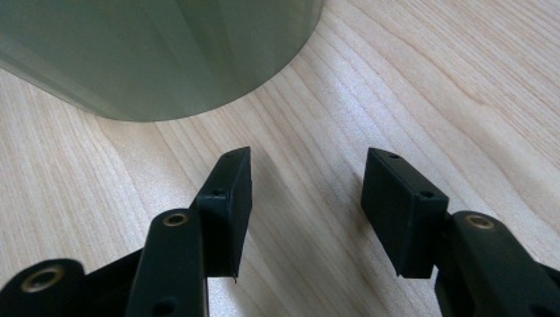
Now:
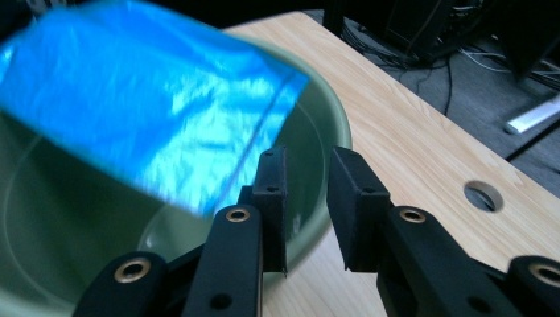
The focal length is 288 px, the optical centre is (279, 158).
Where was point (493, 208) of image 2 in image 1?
out of view
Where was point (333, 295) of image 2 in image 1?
[439, 39]
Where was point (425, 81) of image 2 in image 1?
out of view
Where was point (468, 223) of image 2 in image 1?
out of view
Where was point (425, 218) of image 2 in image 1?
on the gripper
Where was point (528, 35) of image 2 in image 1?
out of view
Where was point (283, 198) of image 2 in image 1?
on the gripper
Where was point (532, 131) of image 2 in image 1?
out of view
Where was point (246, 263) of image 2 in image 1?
on the gripper
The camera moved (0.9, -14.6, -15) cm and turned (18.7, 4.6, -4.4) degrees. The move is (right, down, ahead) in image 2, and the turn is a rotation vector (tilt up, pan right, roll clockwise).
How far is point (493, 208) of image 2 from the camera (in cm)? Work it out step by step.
Match in image 1: out of view, so can't triangulate
Estimated depth ≈ 37.2 cm
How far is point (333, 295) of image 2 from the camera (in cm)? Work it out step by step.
Match in image 1: (439, 39)
Lens distortion: small
With the camera's turn undone = (439, 39) rotated by (-18.7, -4.6, 4.4) degrees = (405, 152)
Parallax in y = 152 - 295 = -143 px
Pixels from centre = 152 - 158 = -6 px
Depth = (focal length * move down - pixels from centre * move ahead) / parallax = (288 * (-14.6) - (-6) * (-15)) / (-143) = (-4204.8 - 90) / (-143) = -4294.8 / (-143) = 30.0 cm
